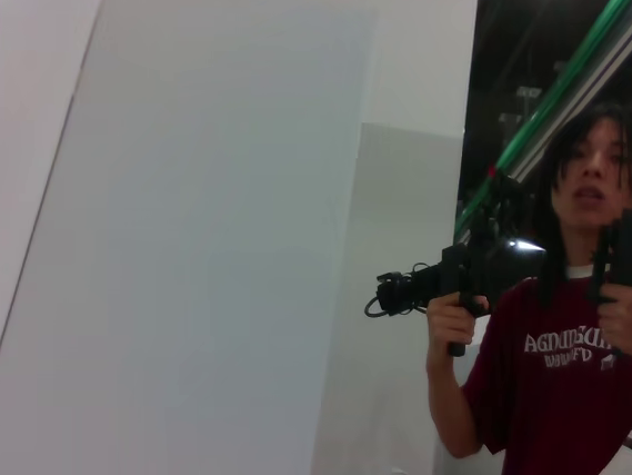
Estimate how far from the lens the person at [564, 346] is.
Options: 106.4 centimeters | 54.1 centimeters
106.4 centimeters

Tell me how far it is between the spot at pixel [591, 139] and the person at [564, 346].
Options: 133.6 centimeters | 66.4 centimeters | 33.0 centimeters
33.0 centimeters

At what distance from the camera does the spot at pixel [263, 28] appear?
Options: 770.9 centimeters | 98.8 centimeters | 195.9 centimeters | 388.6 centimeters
98.8 centimeters

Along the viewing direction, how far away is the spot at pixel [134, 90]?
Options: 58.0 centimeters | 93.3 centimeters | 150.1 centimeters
93.3 centimeters

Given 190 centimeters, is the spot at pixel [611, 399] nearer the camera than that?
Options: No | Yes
Yes

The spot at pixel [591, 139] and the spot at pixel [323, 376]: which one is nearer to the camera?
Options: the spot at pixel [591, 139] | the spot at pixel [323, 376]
the spot at pixel [323, 376]

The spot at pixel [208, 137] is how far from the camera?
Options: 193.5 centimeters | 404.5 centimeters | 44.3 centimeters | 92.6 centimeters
92.6 centimeters

